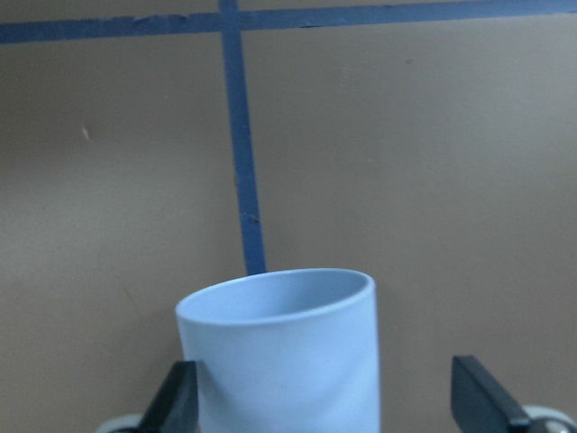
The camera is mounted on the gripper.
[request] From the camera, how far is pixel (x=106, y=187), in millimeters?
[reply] about 251 mm
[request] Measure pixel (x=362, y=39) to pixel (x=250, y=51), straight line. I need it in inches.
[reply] about 2.9 in
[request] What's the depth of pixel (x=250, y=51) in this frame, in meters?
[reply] about 0.262 m
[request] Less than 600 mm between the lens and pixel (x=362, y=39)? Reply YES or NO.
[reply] YES
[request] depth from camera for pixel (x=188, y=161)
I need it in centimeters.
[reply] about 25.6 cm
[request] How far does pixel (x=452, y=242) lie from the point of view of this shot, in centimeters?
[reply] about 27.3 cm
